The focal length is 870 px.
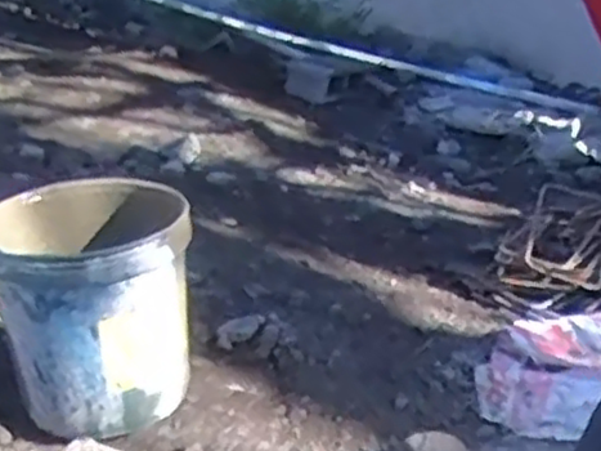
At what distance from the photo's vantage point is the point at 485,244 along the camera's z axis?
2510 millimetres

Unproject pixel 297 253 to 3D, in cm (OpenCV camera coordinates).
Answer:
(-0.6, 7.0, 221.5)

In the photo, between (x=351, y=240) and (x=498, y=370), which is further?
(x=351, y=240)

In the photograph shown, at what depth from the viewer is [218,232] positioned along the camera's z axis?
7.495ft

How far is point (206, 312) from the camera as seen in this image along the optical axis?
1809 mm

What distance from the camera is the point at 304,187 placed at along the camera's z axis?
2859 mm

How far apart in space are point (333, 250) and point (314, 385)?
788mm

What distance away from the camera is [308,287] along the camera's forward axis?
1953mm

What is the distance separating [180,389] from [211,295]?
473 millimetres

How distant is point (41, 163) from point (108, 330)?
163.3 cm

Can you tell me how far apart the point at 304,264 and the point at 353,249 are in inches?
12.65

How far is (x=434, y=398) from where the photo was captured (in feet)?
5.12

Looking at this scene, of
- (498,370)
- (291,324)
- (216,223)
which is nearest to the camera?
(498,370)

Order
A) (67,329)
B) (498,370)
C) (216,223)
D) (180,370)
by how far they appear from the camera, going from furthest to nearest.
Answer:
(216,223) > (498,370) > (180,370) > (67,329)

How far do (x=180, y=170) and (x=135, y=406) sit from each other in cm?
148.9

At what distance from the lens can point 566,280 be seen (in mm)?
2027

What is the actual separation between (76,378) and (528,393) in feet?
2.53

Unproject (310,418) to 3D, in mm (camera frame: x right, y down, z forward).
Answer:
(18, 329, 1491)

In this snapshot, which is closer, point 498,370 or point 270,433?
point 270,433

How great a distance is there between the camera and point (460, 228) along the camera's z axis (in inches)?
104.14

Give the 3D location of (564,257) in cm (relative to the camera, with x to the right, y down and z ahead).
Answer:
(63.1, 7.6, 206.5)

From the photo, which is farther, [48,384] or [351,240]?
[351,240]

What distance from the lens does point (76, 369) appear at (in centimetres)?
132.1
